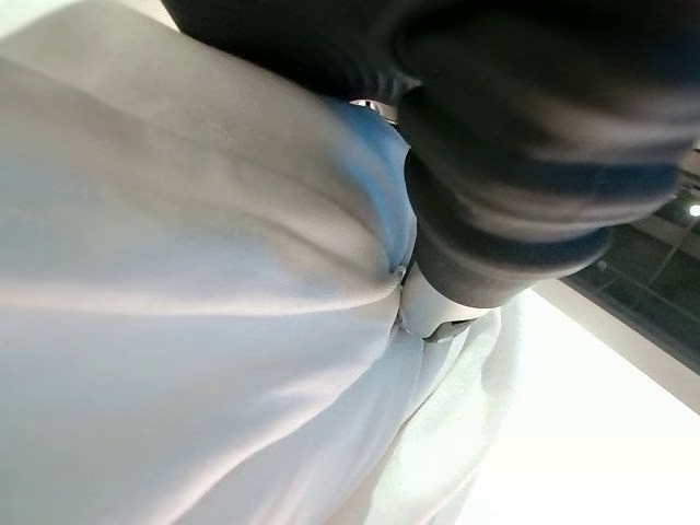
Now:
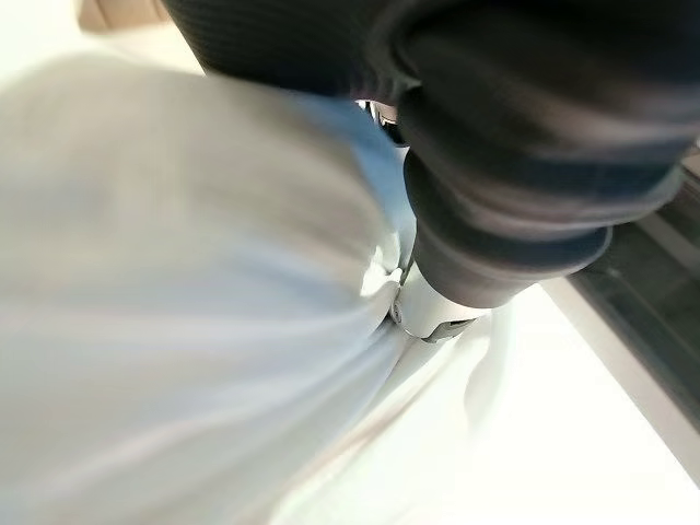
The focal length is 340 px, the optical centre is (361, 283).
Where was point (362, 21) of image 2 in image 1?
on the gripper
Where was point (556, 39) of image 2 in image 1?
on the gripper
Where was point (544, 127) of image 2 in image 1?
on the gripper
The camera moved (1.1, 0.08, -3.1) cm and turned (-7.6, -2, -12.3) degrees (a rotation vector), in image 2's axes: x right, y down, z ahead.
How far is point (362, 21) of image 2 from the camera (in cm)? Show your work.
Match in image 1: it moves with the camera, so can't triangulate
Depth by eye ~ 7.4 cm
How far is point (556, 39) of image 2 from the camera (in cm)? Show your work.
Match in image 1: it moves with the camera, so can't triangulate
Depth by eye ~ 7.7 cm
